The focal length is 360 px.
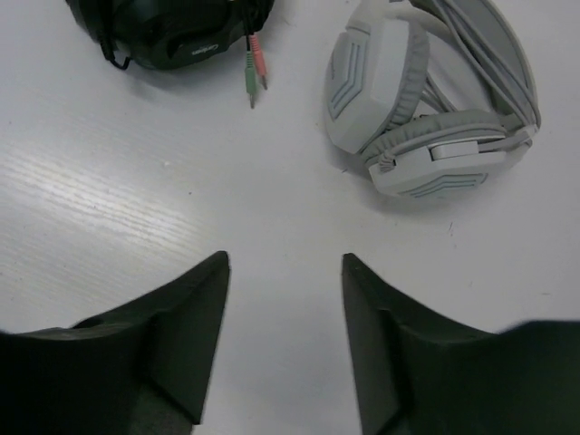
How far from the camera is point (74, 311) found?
0.851 ft

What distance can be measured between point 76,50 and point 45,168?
0.100 m

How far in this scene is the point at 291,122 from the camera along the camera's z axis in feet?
1.039

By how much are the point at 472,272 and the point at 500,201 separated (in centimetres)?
8.0

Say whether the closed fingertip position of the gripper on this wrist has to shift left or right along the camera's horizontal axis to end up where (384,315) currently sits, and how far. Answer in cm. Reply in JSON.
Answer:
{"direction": "right", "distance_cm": 2.6}

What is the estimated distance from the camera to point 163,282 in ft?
0.904

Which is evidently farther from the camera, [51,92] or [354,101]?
[51,92]

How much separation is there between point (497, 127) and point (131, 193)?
27.7 centimetres

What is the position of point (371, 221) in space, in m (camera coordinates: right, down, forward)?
(0.066, 0.006, 0.320)

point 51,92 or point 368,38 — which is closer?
point 368,38

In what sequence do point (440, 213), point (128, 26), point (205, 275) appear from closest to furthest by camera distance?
point (205, 275) < point (128, 26) < point (440, 213)

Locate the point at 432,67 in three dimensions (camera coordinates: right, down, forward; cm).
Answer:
(13.6, -14.8, 35.5)

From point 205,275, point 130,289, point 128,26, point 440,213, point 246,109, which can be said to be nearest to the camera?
point 205,275

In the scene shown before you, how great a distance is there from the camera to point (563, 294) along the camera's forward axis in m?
0.356

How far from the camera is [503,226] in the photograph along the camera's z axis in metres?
0.351

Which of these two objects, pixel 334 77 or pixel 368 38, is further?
pixel 334 77

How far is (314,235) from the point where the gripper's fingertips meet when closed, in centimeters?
15.9

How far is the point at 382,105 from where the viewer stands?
24.3cm

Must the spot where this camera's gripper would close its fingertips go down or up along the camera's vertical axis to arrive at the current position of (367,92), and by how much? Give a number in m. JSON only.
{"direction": "up", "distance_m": 0.103}

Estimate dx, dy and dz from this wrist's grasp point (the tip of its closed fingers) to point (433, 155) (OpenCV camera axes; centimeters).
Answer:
(9.7, -5.9, 8.9)

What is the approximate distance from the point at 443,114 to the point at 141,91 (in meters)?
0.236

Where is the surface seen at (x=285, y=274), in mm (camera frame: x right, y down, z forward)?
(-10, 49, 297)

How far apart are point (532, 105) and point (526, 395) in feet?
1.103

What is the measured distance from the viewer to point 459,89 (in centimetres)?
35.8

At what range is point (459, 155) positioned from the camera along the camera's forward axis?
0.780 ft

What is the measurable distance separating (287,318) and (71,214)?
187 millimetres

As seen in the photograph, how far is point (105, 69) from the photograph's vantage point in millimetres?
288
